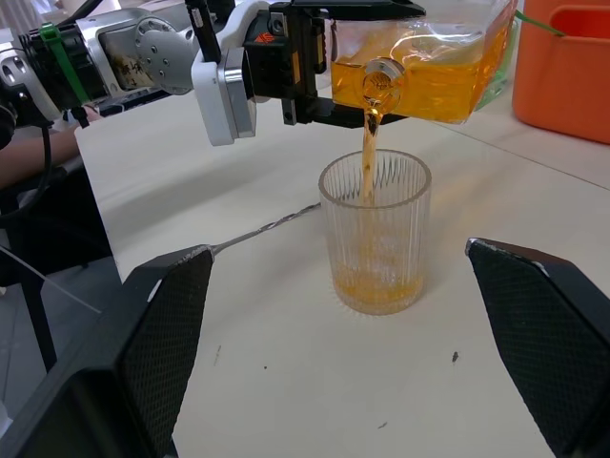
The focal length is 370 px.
Operator: What depth would a depth sensor at the camera report for the spot at pixel (223, 131)?
Robot: 0.21 m
Operator: Can you tell me whether the spot at pixel (273, 165) or the spot at pixel (179, 269) is closer to the camera?
Robot: The spot at pixel (179, 269)
Operator: What's the range from the camera to the spot at pixel (215, 65)?
Robot: 0.20 m
Operator: Distance of the spot at pixel (485, 126) relative to the spot at pixel (215, 65)?
Robot: 0.36 m
Operator: Q: distance between the spot at pixel (284, 309) and the spot at pixel (271, 177)?
Robot: 0.18 m
